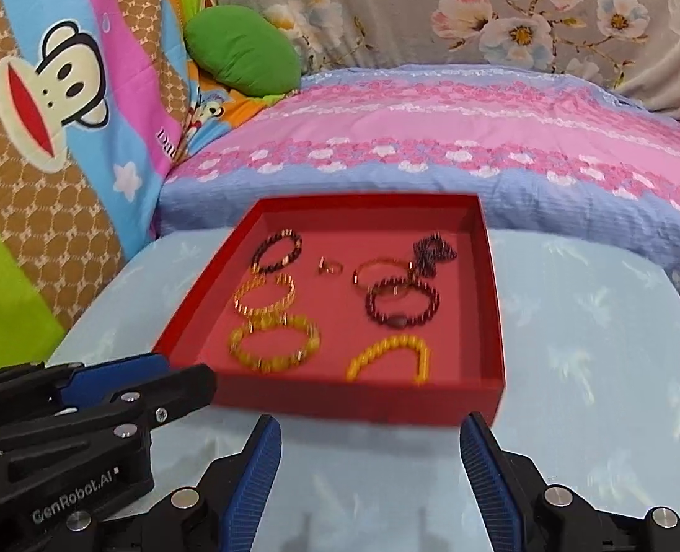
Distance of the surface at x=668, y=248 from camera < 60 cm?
yes
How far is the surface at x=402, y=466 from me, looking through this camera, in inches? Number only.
8.3
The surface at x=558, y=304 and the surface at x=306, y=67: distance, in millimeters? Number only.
1084
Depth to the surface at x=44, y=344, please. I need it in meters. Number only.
0.352
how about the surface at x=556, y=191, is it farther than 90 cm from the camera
no
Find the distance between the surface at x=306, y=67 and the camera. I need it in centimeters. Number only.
108.2
